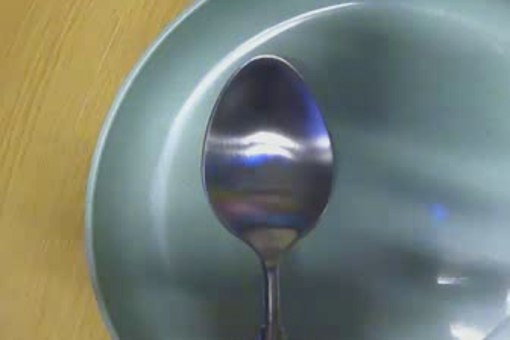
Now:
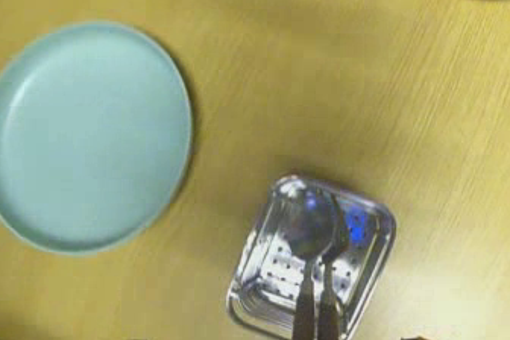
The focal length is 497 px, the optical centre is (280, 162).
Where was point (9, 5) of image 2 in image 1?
out of view
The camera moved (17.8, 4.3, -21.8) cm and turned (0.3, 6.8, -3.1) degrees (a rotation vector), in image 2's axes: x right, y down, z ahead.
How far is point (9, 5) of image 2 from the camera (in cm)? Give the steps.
Match in image 1: out of view, so can't triangulate
Depth ≈ 42.9 cm
